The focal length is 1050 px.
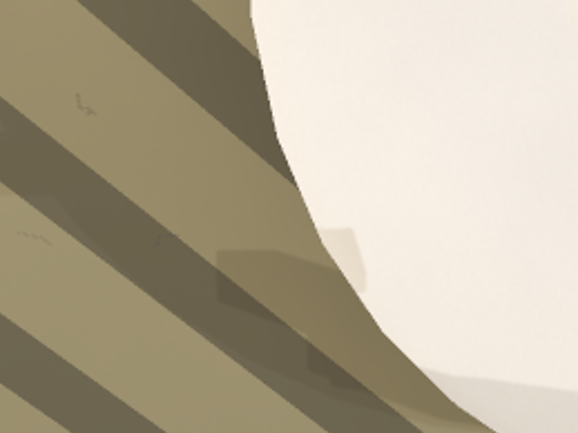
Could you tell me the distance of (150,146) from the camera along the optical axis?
0.166 m

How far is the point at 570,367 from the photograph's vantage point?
16.6cm

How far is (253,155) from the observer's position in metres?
0.166

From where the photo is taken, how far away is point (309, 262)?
17.7 cm

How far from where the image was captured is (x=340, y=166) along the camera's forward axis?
5.65 inches

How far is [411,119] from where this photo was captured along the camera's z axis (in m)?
0.146
